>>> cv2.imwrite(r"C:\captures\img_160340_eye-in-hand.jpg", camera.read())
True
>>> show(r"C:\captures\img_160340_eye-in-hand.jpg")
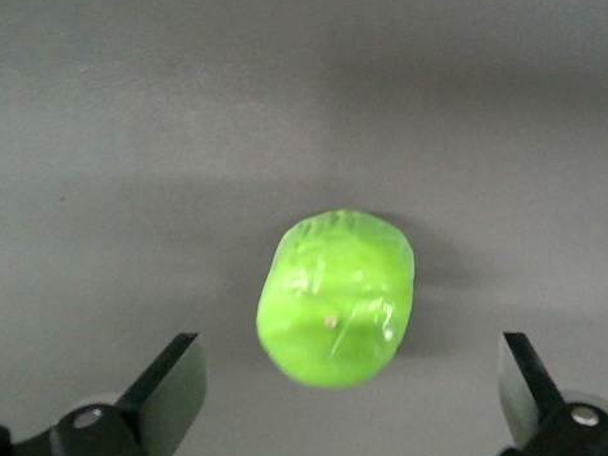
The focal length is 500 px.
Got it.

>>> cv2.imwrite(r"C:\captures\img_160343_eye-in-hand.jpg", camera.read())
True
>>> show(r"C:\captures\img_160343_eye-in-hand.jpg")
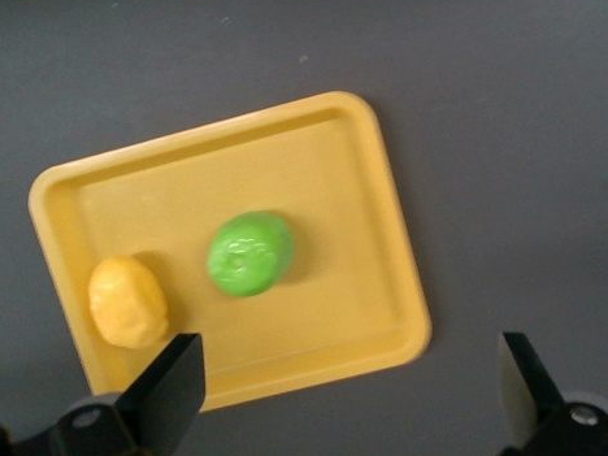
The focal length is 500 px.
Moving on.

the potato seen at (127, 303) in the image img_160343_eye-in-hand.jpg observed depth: 43.2 centimetres.
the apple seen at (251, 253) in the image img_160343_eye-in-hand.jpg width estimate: 8.0 centimetres.
